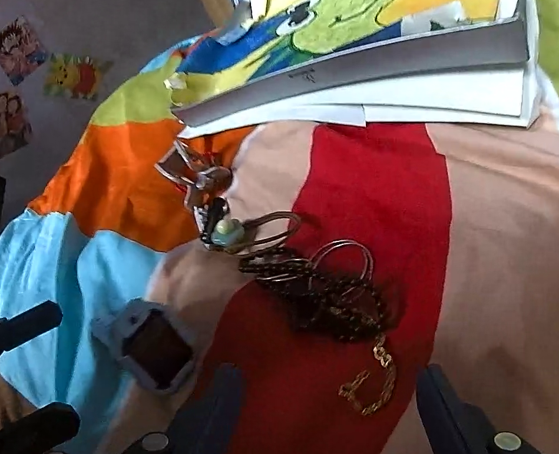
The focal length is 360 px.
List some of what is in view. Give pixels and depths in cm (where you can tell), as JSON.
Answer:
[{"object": "gold chain", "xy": [389, 387]}, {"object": "pale green bead", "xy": [230, 231], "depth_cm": 26.3}]

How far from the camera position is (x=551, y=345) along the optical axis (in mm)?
108

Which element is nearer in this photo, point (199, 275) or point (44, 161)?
point (199, 275)

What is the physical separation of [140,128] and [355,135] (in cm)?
36.0

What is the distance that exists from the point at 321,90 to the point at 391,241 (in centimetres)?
14.2

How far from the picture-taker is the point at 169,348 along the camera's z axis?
184 millimetres

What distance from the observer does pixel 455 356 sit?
135 mm

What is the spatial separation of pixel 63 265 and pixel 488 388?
14.66 inches

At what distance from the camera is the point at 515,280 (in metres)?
0.142

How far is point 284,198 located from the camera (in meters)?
0.271

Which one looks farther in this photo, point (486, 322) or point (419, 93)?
point (419, 93)

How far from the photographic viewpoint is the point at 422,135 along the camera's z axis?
23.7 centimetres

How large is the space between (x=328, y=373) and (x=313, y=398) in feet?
0.050

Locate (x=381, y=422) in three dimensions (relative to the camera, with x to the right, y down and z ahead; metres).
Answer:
(0.040, 0.079, 0.128)

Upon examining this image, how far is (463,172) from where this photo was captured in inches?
7.92

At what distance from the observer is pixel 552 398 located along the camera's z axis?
94mm

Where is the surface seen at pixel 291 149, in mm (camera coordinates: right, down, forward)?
(8, -63, 287)

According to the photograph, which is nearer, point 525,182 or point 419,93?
point 525,182
